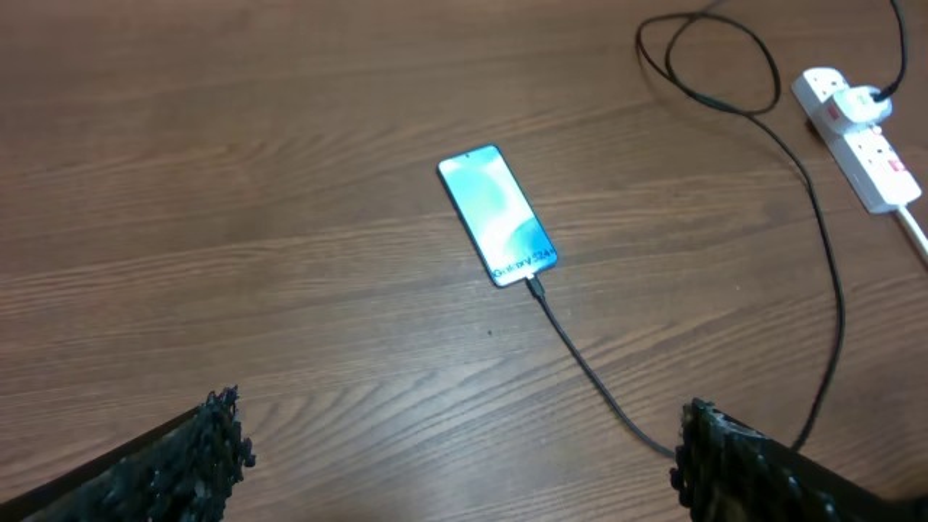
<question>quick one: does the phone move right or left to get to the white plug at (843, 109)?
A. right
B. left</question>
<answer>A. right</answer>
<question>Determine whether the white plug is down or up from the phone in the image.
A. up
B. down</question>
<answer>A. up</answer>
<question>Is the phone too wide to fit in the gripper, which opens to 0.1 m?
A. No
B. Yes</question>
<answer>A. No</answer>
